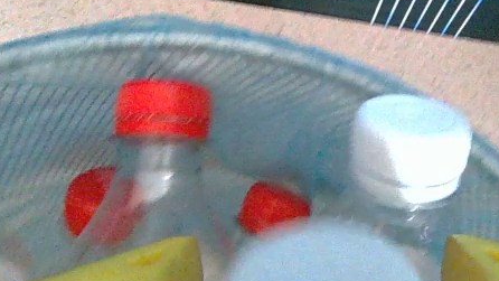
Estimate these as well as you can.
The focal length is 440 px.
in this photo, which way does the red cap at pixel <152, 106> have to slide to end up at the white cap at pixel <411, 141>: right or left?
right
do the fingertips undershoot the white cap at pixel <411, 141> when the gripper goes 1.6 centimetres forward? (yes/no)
Yes.
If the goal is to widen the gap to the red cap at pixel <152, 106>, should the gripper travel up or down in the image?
down
